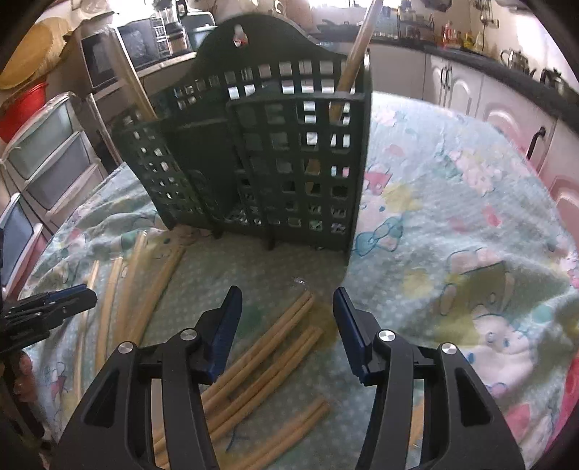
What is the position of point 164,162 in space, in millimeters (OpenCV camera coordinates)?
(-85, -52, 130)

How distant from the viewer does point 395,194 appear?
18.1 centimetres

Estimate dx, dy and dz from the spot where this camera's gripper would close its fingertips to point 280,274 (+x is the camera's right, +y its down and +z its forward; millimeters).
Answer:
(-5, -12, 18)

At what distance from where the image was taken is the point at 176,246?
6.91 inches

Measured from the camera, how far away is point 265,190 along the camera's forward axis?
5.05 inches

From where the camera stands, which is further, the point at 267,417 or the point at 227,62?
the point at 227,62

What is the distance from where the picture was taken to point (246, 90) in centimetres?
14.2

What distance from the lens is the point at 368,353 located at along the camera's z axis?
7.0 centimetres

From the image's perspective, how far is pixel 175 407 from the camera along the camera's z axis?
0.042m

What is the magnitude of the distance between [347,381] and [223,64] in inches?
8.97

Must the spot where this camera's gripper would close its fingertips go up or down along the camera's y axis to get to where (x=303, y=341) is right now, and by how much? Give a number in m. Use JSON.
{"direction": "down", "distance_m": 0.022}

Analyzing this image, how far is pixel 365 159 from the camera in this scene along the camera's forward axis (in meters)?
0.090

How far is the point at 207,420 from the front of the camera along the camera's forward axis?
0.289 feet

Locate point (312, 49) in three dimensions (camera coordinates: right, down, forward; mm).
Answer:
(16, -124, 107)

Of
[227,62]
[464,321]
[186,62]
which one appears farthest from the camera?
[186,62]

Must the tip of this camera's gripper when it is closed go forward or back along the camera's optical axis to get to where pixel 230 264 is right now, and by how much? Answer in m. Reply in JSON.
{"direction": "forward", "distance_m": 0.029}

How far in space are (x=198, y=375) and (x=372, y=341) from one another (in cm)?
6.5

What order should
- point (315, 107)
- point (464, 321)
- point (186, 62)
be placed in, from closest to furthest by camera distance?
point (315, 107), point (464, 321), point (186, 62)

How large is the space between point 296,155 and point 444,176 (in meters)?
0.192

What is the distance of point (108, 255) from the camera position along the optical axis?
182 mm

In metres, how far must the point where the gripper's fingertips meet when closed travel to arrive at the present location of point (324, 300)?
0.022

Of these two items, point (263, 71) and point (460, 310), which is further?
point (263, 71)

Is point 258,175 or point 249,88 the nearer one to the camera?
point 258,175

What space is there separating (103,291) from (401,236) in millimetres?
266

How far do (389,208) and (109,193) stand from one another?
40.1 cm

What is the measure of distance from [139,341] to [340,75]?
232mm

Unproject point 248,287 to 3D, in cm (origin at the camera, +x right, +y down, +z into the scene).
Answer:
(-2.6, 3.3, 14.4)
